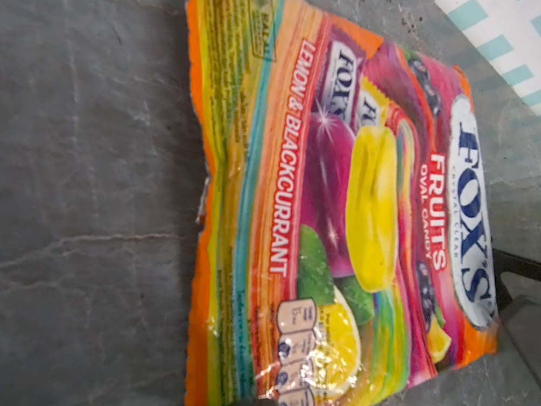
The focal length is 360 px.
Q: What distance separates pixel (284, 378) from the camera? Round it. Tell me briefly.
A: Approximately 0.10 m.
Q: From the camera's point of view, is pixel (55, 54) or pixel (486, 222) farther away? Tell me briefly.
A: pixel (486, 222)
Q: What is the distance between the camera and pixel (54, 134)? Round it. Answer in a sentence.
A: The camera is 0.08 m from pixel (54, 134).
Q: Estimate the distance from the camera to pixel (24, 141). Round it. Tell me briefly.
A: Roughly 0.08 m from the viewpoint.
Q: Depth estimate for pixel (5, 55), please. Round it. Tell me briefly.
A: Around 0.08 m.
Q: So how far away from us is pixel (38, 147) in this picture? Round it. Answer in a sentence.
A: Pixel (38, 147) sits about 0.08 m away.
